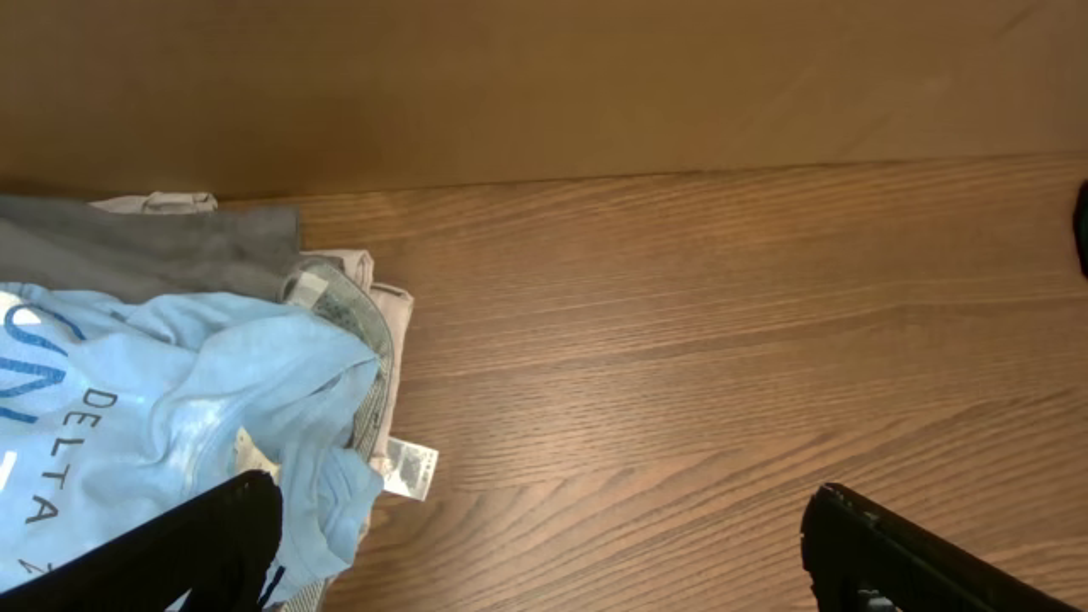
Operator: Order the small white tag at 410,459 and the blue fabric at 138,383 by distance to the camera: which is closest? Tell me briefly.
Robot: The blue fabric, it seems.
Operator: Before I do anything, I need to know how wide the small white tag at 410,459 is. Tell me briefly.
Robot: roughly 3.8 centimetres
